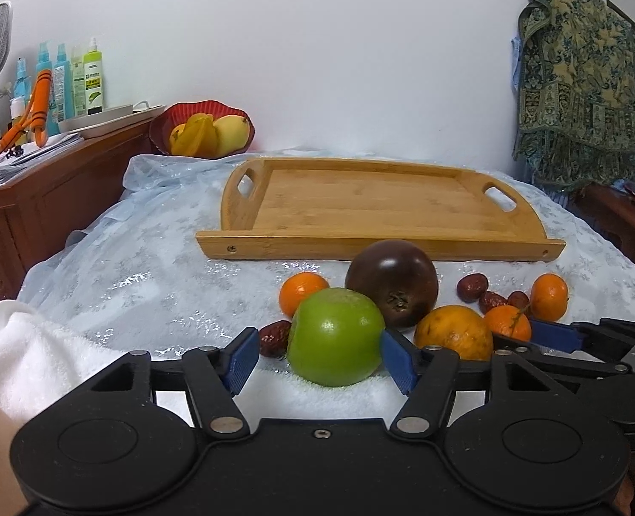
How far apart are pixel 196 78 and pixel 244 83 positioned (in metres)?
0.125

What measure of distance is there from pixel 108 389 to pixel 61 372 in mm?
126

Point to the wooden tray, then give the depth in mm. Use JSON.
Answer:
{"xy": [365, 200], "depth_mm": 382}

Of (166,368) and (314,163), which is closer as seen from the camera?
(166,368)

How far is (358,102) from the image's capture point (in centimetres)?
70.5

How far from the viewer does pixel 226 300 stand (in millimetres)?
239

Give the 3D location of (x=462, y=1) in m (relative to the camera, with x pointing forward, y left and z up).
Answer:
(0.544, -0.369, 0.657)

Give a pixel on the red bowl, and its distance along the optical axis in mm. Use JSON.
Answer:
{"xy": [161, 129], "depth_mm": 554}

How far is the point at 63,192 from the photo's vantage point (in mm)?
323

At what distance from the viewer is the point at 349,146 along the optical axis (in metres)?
0.764

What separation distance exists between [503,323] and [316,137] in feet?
2.191

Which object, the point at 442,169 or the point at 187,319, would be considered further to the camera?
the point at 442,169

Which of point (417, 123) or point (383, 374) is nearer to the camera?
point (383, 374)

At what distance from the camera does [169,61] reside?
614mm

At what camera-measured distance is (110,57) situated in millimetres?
578

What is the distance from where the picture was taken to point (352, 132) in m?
0.745

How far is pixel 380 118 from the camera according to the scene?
2.383ft

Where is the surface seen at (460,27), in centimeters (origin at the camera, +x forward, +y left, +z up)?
(58.7, -36.2, 58.8)

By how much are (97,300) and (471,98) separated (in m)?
0.887
